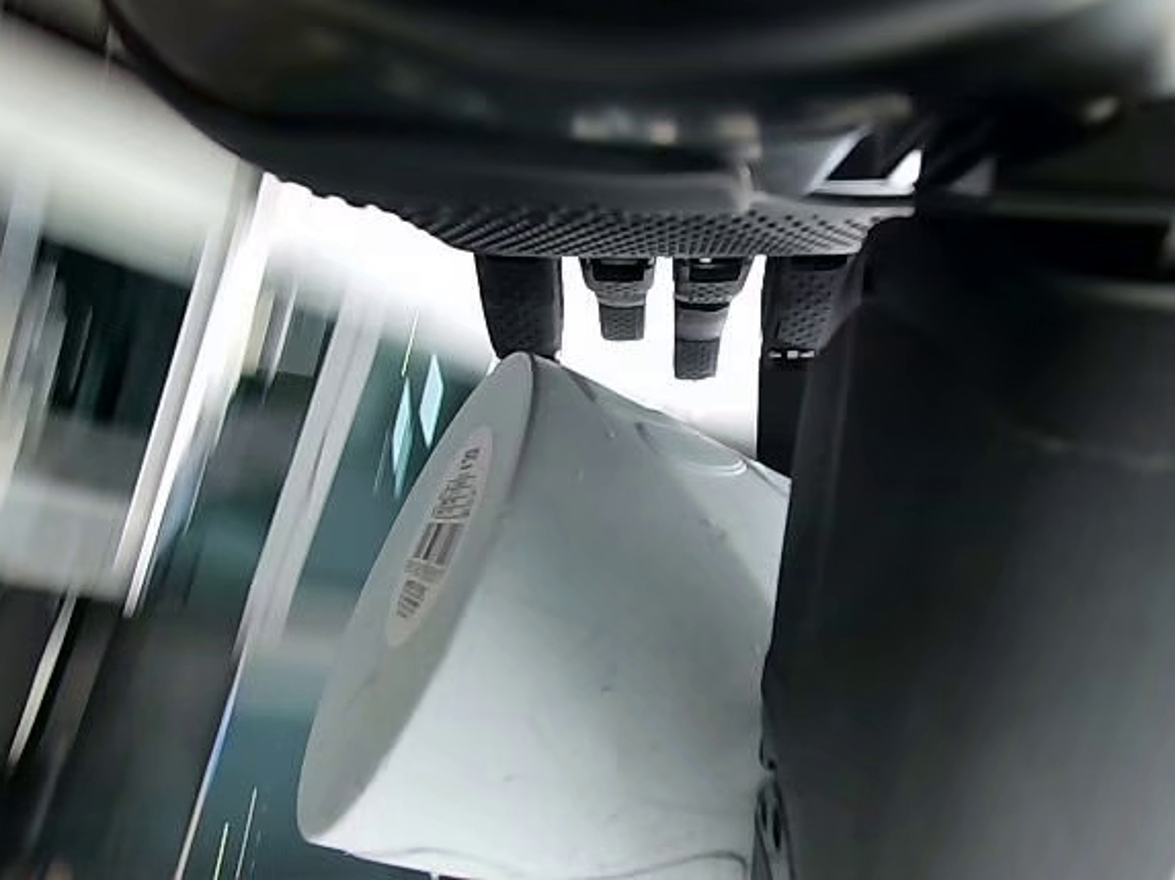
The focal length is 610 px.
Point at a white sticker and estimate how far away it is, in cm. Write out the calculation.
Position in the image: (460, 491)
Edge pixels: (394, 644), (487, 427)
Span in the image = √((487 − 394)² + (644 − 427)²) = 236 px
True span ≈ 3.5 cm
Distance = focal length × true span ÷ span in the image = 610 × 3.5 ÷ 236 = 9.0 cm
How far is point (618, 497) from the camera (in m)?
0.08
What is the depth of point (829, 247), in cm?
7.5
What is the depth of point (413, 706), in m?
0.07
